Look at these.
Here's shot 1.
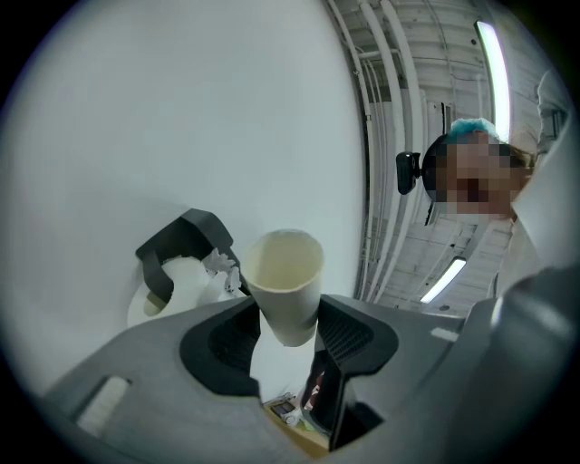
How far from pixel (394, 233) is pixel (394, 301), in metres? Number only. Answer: 2.47
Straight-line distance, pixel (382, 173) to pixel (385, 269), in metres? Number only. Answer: 1.62
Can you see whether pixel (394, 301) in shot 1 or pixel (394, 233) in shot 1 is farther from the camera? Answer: pixel (394, 301) in shot 1
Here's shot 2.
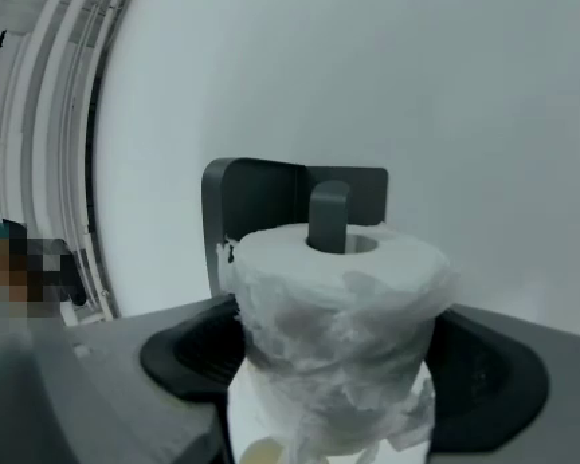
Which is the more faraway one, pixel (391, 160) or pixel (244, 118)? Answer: pixel (244, 118)
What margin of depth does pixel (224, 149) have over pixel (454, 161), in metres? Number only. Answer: 0.14
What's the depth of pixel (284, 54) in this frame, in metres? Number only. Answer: 0.19
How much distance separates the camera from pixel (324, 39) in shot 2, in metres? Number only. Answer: 0.16
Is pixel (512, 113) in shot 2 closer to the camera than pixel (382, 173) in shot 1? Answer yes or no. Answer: Yes
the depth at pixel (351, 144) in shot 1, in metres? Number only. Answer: 0.81
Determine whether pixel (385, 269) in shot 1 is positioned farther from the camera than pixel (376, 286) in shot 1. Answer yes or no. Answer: No
